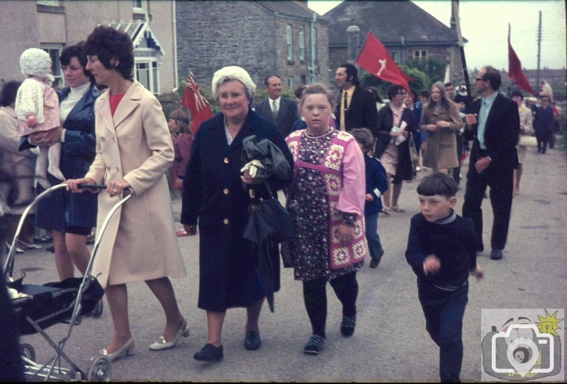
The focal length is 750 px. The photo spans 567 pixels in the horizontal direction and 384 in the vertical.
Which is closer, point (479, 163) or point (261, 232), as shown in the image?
point (261, 232)

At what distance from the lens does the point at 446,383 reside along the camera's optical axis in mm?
4105

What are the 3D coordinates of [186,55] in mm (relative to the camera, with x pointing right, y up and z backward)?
(-5752, 8159, -44438)

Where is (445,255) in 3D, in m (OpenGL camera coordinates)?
(0.89, -0.35, -4.11)

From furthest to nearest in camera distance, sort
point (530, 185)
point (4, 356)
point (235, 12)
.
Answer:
point (235, 12) > point (530, 185) > point (4, 356)

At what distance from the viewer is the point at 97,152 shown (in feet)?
16.5

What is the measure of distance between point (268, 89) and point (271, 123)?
5.43 metres

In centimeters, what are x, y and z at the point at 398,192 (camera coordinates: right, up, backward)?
(171, -1, -1109)

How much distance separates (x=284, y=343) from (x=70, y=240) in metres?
1.77

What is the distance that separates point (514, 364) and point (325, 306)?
1287 millimetres

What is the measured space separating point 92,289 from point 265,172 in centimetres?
124

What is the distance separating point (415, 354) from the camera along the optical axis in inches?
197

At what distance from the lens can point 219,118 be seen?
496cm

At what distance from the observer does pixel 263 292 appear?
4961 millimetres

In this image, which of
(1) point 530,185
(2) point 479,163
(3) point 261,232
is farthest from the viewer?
(1) point 530,185

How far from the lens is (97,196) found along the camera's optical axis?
548 cm

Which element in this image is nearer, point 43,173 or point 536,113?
point 43,173

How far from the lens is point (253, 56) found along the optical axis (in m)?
42.9

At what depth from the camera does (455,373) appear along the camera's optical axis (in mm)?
4074

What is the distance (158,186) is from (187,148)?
14.6ft

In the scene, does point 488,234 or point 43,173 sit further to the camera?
point 488,234

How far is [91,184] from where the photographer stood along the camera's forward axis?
4758 mm

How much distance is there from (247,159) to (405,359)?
169 centimetres
